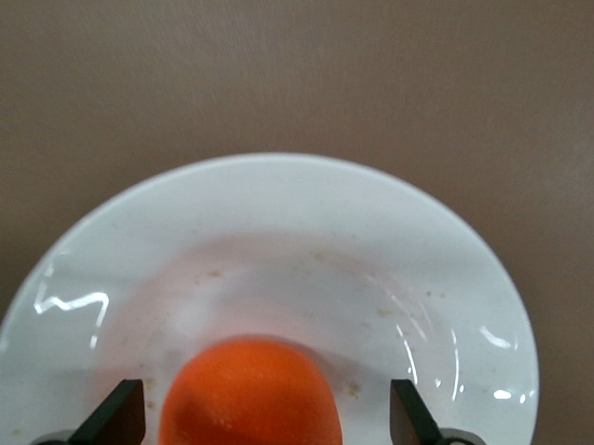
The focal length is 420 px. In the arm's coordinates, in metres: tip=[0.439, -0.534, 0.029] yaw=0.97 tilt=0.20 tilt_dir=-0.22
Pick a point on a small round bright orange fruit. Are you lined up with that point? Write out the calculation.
Small round bright orange fruit: at (250, 409)
Where the gripper would land: (268, 388)
Gap right in the picture ≈ -0.005 m
Gap up in the picture ≈ 0.006 m (measured parallel to the ground, though from here the point appears below the landing spot)
Picture right, in the arm's axes = (cos(yaw), sin(yaw)) = (cos(0.97), sin(0.97)) = (0.565, 0.825)
Picture up, in the arm's axes = (-sin(yaw), cos(yaw)) = (-0.825, 0.565)
Move = gap right × picture right + gap up × picture up = -0.005 × (0.565, 0.825) + 0.006 × (-0.825, 0.565) = (-0.008, -0.001) m
Goal = tip + move = (0.439, -0.534) + (-0.008, -0.001) = (0.431, -0.535) m
Distance to move = √((-0.008)² + (-0.001)²) = 0.008 m
Lined up (within 0.02 m)? 0.008 < 0.02, so yes
